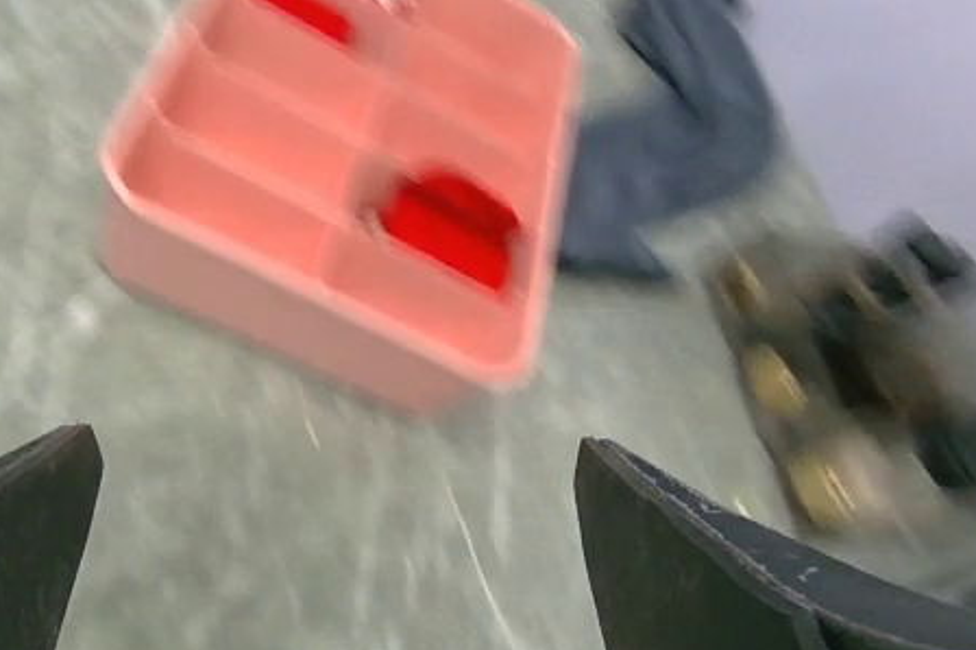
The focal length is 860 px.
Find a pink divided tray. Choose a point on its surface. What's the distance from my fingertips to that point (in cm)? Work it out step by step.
Where the fingertips would meet: at (335, 454), depth: about 14.9 cm
Pink divided tray: at (258, 145), depth: about 50.4 cm
Forward = object depth - fingertip depth = 50.4 - 14.9 = 35.5 cm
Right of the fingertips: about -6.0 cm
Down from the fingertips: about -14.0 cm
Distance = sqrt(forward^2 + right^2 + down^2) = sqrt(35.5^2 + (-6.0)^2 + (-14.0)^2) = 38.6 cm
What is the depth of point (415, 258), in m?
0.47
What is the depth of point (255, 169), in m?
0.52
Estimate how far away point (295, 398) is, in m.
0.47
